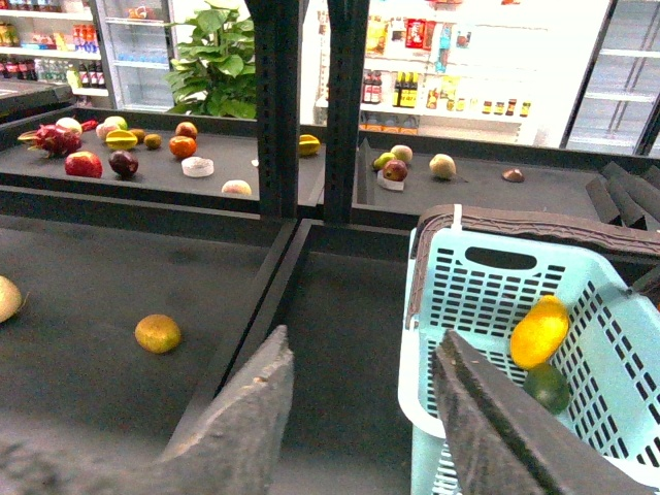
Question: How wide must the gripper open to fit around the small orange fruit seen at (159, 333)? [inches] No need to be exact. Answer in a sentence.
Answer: To fit around the small orange fruit seen at (159, 333), the fingers should spread 3in.

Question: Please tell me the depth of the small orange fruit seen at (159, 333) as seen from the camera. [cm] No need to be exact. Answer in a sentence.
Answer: From where the picture was taken, the small orange fruit seen at (159, 333) is about 66cm away.

